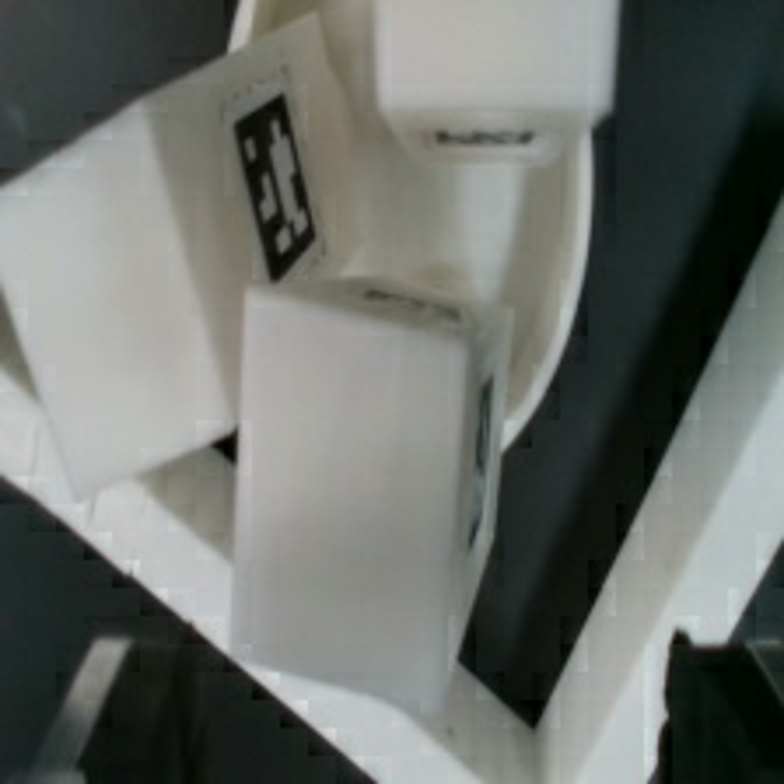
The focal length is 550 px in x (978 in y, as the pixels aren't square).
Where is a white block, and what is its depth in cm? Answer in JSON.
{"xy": [127, 257], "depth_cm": 9.6}
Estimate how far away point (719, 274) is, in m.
0.179
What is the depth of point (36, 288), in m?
0.098
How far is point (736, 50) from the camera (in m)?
0.164
